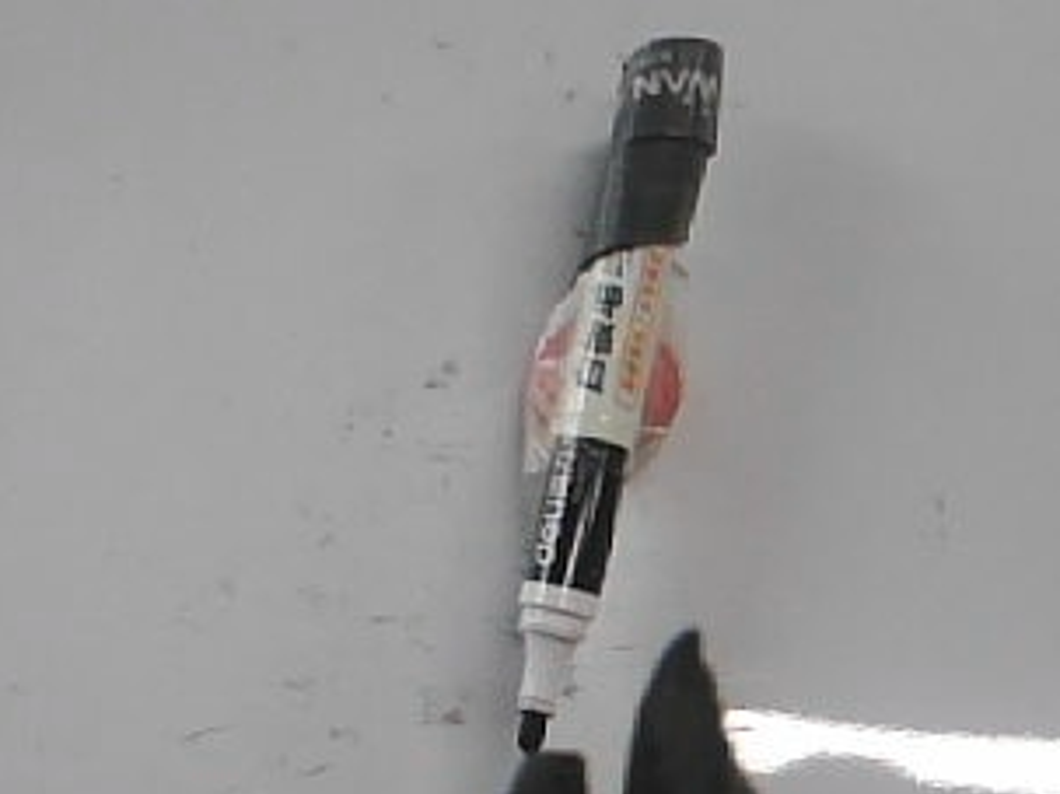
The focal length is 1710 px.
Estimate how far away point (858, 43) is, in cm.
35.7
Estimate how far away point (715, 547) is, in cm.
33.7
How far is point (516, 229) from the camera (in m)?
0.349
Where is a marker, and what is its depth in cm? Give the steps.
Location: (669, 92)
Endpoints: (520, 745), (685, 41)
Span in pixels = √((685 - 520)² + (745 - 41)²) = 723 px
True span ≈ 13.6 cm
Depth = focal length × true span / span in pixels = 1710 × 13.6 / 723 = 32.2 cm
